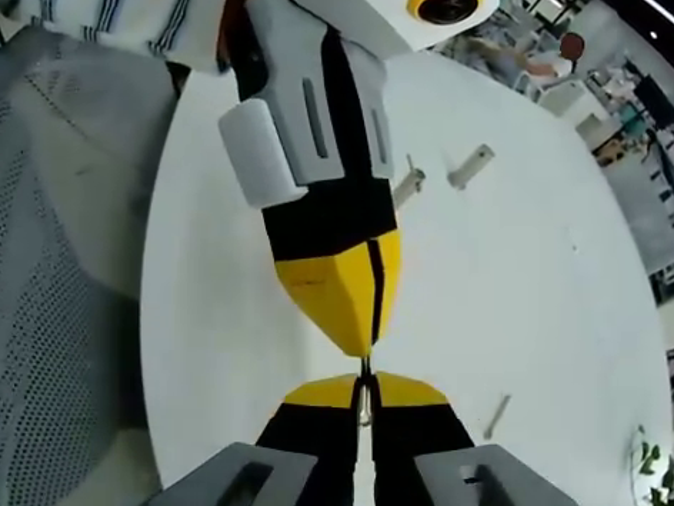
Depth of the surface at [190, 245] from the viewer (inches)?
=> I'd say 8.1 in.
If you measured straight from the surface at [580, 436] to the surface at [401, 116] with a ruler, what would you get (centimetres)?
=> I'd say 50.3 cm.
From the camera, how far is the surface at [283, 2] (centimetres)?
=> 6.4 cm from the camera.
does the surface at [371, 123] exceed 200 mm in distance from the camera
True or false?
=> False
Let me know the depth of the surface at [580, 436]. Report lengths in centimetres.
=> The camera is 24.3 cm from the surface at [580, 436].
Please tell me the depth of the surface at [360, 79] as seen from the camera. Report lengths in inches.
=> About 4.3 in from the camera.
